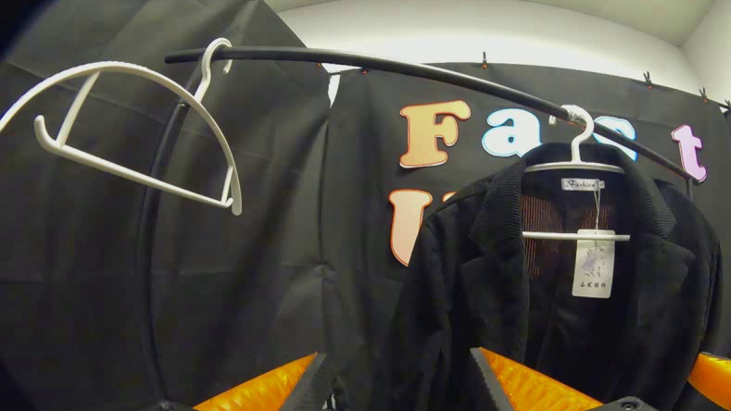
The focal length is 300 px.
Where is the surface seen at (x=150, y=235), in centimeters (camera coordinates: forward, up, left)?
(21.9, -2.7, 19.9)

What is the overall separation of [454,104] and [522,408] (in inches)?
43.83

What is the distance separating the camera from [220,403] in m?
0.078

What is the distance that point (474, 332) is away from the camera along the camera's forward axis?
0.299m

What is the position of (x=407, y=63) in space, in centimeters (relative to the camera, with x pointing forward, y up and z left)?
(28.8, 17.7, -4.1)

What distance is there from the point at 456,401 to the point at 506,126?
930mm

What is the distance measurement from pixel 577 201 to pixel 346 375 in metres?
1.131

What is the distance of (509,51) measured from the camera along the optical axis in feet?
4.166

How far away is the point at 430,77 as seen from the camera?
0.972 feet

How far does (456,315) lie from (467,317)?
0.048ft

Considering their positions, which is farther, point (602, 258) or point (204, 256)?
point (204, 256)

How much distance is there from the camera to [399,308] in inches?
14.18

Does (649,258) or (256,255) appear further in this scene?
(256,255)

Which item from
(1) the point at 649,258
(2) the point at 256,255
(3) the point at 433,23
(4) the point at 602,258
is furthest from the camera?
(3) the point at 433,23

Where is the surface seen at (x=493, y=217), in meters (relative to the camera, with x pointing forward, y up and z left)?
(0.319, -0.015, -0.147)

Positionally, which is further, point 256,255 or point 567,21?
point 567,21

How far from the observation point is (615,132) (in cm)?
31.0

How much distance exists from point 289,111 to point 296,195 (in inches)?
13.82

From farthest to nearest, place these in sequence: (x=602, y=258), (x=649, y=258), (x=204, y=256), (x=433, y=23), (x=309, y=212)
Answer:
(x=433, y=23)
(x=309, y=212)
(x=204, y=256)
(x=602, y=258)
(x=649, y=258)

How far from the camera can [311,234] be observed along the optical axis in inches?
43.55

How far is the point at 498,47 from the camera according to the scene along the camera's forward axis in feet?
4.219

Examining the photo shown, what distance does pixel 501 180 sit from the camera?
329mm

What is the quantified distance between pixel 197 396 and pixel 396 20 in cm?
214.6
